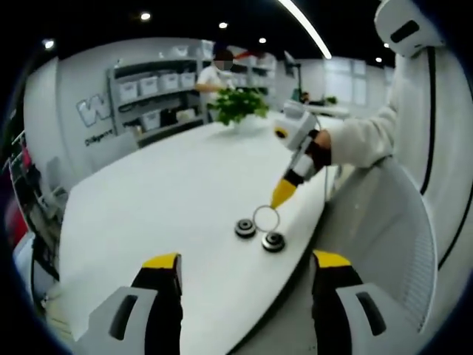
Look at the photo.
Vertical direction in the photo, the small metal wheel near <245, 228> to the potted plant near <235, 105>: up.
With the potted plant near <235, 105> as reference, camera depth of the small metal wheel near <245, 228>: closer.
